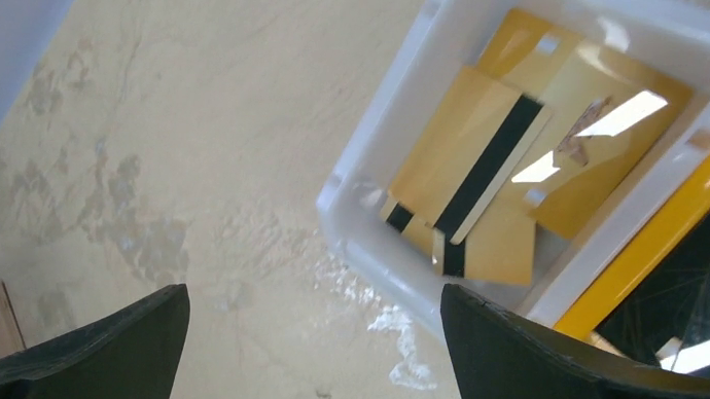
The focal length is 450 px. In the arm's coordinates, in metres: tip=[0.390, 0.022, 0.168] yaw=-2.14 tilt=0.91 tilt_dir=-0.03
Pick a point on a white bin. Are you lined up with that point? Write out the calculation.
White bin: at (686, 39)
Where the gripper would land if lowered straight down: (441, 252)
Gap right in the image: about 0.102 m
Gap up in the image: about 0.088 m
Image right, in the arm's axes = (cos(yaw), sin(yaw)) = (cos(-2.14), sin(-2.14)) = (-0.539, -0.842)
Image up, in the arm's axes = (-sin(yaw), cos(yaw)) = (0.842, -0.539)
Move = gap right * image right + gap up * image up = 0.102 * (-0.539, -0.842) + 0.088 * (0.842, -0.539) = (0.019, -0.133) m
New position = tip + move = (0.390, 0.022) + (0.019, -0.133) = (0.409, -0.111) m
Length of the move = sqrt(0.019^2 + (-0.133)^2) = 0.134 m
Lined up (within 0.02 m)? 0.134 >= 0.02, so no
